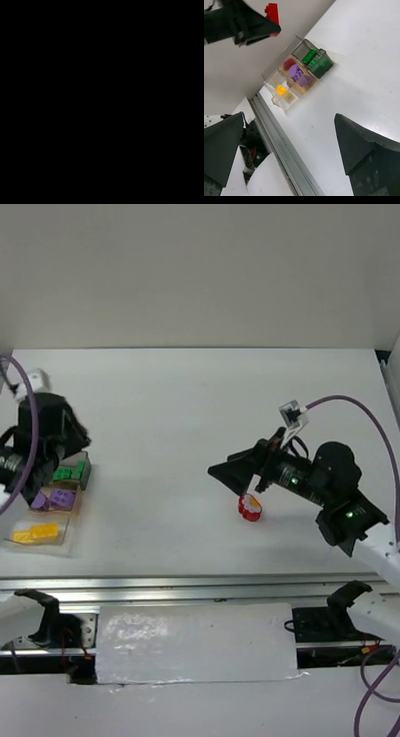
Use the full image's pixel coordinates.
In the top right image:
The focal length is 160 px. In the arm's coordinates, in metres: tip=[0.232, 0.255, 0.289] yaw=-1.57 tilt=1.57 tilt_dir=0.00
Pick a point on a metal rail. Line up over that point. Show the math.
Metal rail: at (279, 143)
Going straight down, the gripper lands at: (376, 177)
Gap right in the image ≈ -0.270 m
Gap up in the image ≈ 0.144 m
Image right, in the arm's axes = (cos(yaw), sin(yaw)) = (cos(-1.57), sin(-1.57)) = (0.001, -1.000)
Image up, in the arm's axes = (-sin(yaw), cos(yaw)) = (1.000, 0.001)
Move = gap right · image right + gap up · image up = -0.270 · (0.001, -1.000) + 0.144 · (1.000, 0.001) = (0.144, 0.270) m
New position = tip + move = (0.232, 0.255) + (0.144, 0.270) = (0.376, 0.525) m
Length of the move = √(0.144² + 0.270²) = 0.306 m
Lined up before the move (within 0.02 m)? 0.306 ≥ 0.02, so no
